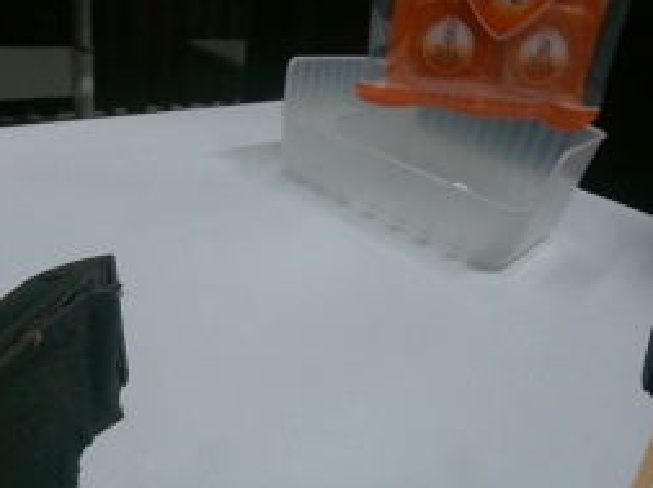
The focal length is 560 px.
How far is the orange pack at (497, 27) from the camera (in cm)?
37.1
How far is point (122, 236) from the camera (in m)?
0.345
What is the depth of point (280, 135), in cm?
57.9
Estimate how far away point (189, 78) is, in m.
2.332
